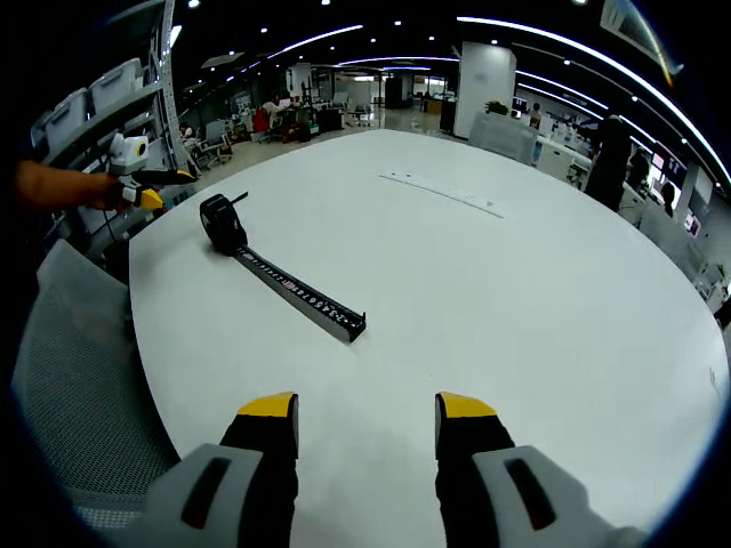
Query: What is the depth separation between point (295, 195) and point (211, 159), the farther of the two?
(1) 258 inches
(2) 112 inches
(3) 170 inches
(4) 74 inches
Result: 2
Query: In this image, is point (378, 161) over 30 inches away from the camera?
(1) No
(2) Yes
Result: 1
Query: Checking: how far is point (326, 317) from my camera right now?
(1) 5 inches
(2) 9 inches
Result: 2
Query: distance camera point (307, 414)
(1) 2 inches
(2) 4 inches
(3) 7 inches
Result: 3
